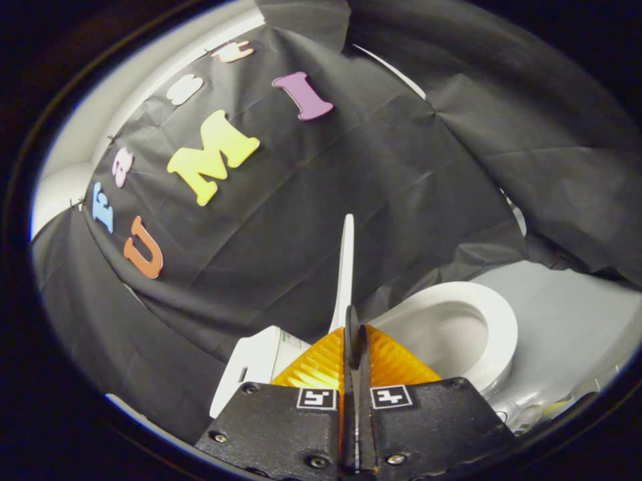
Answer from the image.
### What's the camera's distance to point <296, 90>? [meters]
That's 0.742 meters.

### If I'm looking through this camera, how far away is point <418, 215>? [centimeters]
That's 96.8 centimeters.

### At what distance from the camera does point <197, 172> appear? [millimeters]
Approximately 858 millimeters.

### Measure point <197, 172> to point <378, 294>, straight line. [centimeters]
About 120.2 centimeters.

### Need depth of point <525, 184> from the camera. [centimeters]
Somewhere near 47.6 centimeters.

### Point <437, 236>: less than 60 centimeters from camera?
No.

